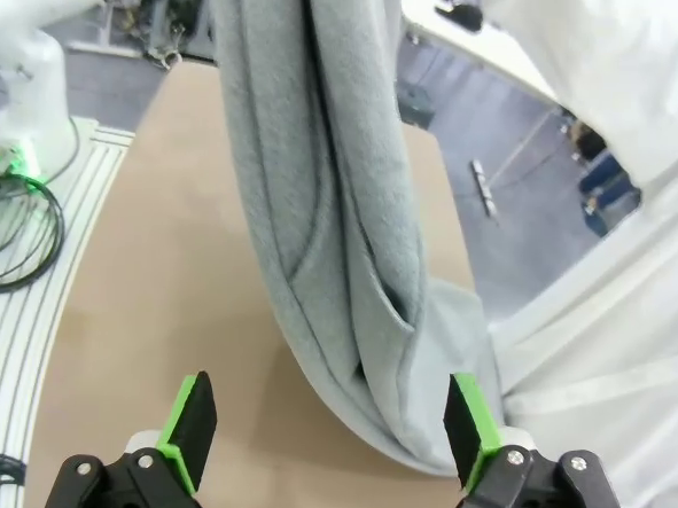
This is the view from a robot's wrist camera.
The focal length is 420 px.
Is the spot at (550, 315) further back in the scene than the spot at (187, 78)? (Y/N) -> N
Could you estimate how far the spot at (148, 34) is from the camera? (Unit: centimetres) -> 198.3
Is it the spot at (177, 435) or the spot at (495, 495) that's closer to the camera? -> spot at (495, 495)
